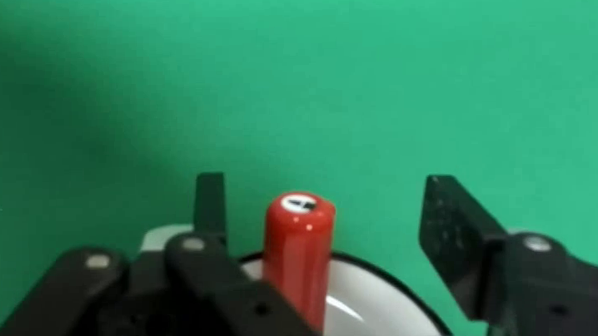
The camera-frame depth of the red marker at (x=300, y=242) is 5.7 inches.
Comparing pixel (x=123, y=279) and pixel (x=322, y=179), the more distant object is pixel (x=322, y=179).
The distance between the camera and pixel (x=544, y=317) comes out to 4.0 inches.
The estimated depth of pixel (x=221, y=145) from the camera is 10.6 inches.
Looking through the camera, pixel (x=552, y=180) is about 11.8 inches away.
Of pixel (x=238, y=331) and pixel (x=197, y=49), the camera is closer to pixel (x=238, y=331).
